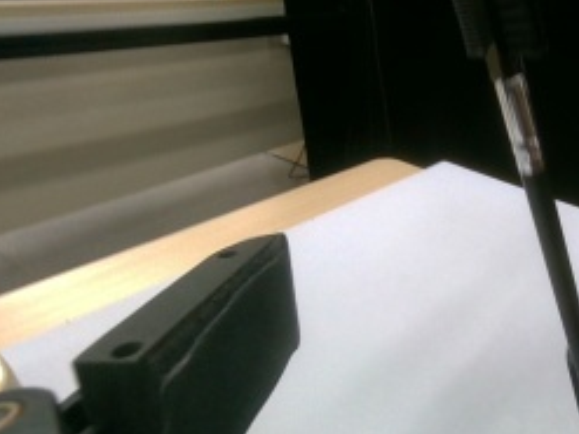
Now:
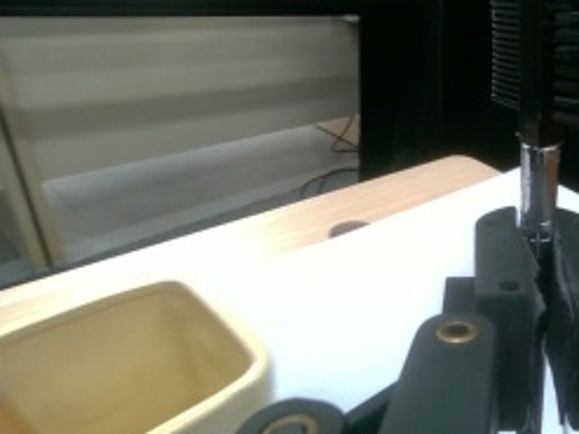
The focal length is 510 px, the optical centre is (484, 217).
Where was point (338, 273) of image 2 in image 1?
hidden
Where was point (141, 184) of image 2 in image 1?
[90, 233]
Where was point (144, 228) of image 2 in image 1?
hidden
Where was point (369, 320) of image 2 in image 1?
hidden
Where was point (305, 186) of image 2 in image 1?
hidden
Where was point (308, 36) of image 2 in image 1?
[246, 63]
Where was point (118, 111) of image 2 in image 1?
[49, 160]
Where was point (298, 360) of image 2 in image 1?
hidden
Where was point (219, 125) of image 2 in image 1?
[162, 163]
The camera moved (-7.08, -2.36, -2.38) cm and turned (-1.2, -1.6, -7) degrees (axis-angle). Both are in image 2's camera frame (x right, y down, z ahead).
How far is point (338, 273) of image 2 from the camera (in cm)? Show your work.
In image 1: hidden, so can't triangulate
Depth ≈ 41.4 cm
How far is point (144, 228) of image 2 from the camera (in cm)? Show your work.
In image 1: hidden, so can't triangulate
Depth ≈ 146.6 cm
